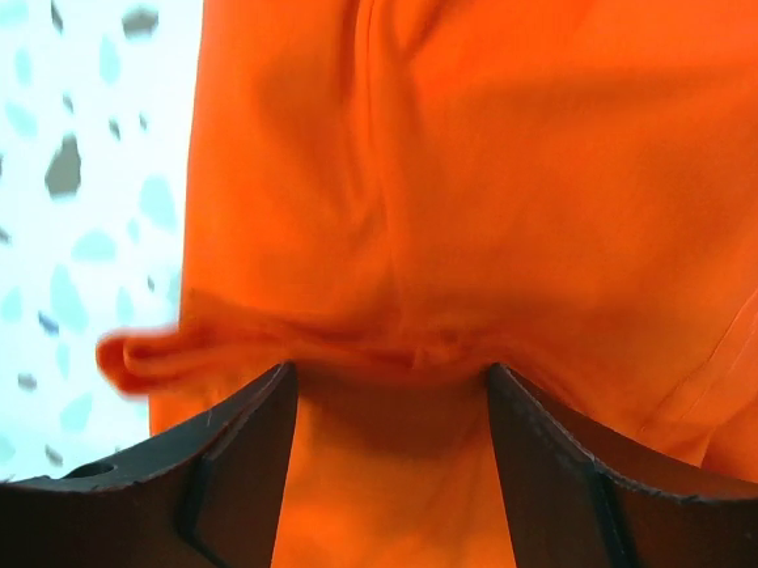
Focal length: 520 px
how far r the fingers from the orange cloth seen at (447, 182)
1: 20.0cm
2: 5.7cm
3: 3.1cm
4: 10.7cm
2
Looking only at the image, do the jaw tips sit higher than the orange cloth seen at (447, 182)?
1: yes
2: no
2
